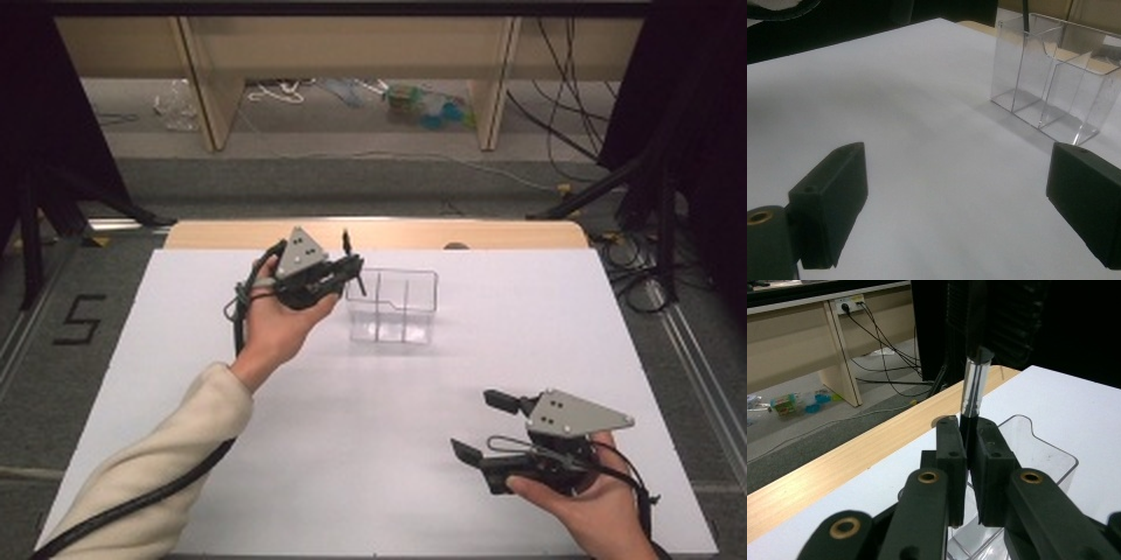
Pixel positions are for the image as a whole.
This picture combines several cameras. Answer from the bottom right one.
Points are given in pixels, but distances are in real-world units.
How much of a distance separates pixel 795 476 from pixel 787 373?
1.176 metres

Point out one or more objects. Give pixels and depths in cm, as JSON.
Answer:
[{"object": "holder", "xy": [1046, 455], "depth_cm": 21.0}, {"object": "pen", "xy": [974, 388], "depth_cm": 9.0}]

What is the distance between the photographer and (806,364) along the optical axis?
1366 millimetres

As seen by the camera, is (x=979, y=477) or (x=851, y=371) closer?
(x=979, y=477)

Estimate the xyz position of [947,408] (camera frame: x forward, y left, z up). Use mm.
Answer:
(457, -25, 20)

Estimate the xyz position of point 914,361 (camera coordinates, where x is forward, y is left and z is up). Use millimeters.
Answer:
(1915, 144, 445)

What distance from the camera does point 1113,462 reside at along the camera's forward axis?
29.6cm

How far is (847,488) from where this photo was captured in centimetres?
29.9

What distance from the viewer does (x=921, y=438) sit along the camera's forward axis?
0.364 metres

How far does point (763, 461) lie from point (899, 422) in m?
1.257

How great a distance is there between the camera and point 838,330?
138.7 cm

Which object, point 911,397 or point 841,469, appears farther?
point 911,397

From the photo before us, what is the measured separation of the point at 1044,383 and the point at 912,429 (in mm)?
258

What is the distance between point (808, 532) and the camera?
0.841 ft

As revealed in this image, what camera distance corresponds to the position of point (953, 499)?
82mm

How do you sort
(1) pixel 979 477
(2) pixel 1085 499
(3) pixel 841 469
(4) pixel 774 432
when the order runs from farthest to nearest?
1. (4) pixel 774 432
2. (3) pixel 841 469
3. (2) pixel 1085 499
4. (1) pixel 979 477

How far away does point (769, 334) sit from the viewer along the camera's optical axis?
1.212 meters

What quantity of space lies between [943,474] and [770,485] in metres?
0.352
